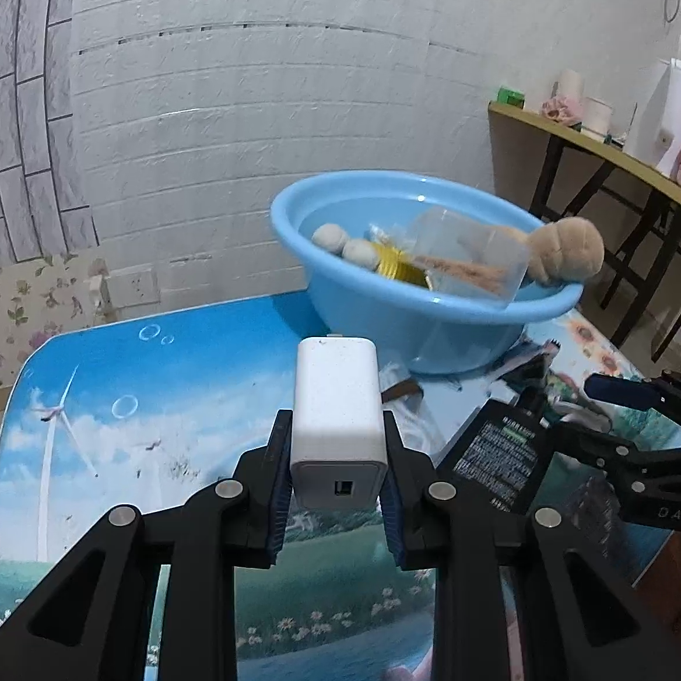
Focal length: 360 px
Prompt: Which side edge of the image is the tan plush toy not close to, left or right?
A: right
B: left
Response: B

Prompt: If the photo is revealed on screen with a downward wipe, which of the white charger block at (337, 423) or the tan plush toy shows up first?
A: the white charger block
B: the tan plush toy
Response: B

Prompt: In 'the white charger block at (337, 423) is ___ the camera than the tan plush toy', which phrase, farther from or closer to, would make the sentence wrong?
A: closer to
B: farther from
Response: B

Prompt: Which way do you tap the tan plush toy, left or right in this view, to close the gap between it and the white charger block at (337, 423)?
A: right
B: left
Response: B

